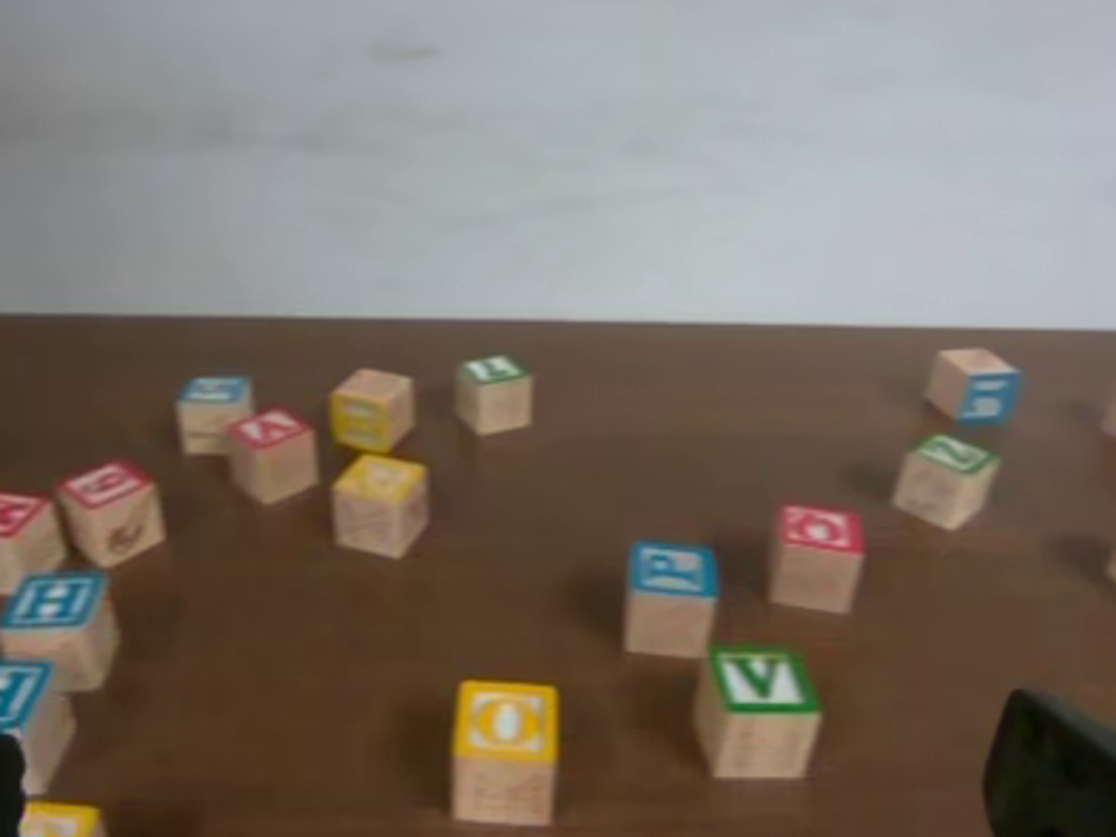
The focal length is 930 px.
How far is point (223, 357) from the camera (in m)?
0.59
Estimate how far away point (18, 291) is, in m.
0.65
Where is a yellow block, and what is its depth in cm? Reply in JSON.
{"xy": [505, 710], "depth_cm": 29.3}
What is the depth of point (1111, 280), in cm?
62.7
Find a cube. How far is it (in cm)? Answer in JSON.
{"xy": [4, 539], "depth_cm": 37.4}
